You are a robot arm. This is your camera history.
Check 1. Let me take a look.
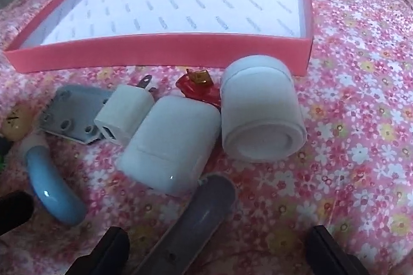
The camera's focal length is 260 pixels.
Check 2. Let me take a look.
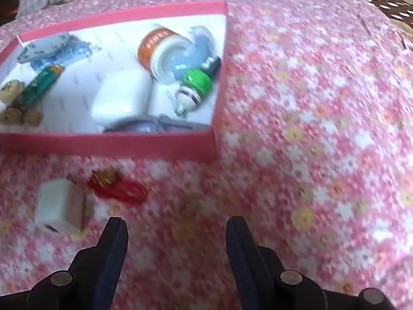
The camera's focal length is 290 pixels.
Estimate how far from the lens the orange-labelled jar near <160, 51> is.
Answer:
204 mm.
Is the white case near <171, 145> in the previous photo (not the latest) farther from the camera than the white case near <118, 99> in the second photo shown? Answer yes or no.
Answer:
No.
